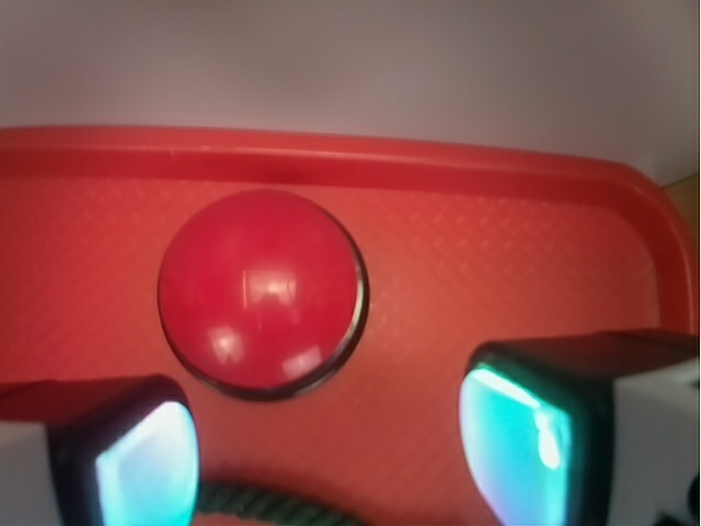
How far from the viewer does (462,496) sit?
0.17 metres

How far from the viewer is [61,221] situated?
0.17 meters

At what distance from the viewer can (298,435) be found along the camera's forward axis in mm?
162

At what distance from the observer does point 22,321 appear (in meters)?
0.16

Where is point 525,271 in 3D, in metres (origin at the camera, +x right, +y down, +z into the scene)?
(0.099, 0.002, 0.183)

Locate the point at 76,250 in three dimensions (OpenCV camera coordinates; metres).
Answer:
(-0.123, -0.009, 0.167)

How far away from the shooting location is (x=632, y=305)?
0.19 metres

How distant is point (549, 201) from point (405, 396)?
0.13m

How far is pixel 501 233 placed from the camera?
18.5cm

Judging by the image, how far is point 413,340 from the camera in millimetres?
173

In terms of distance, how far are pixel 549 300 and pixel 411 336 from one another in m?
0.08

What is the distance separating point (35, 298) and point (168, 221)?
7.3 cm

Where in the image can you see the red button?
[261, 289]

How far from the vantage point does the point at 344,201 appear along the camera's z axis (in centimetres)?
18.1

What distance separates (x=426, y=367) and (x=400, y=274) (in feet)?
0.15
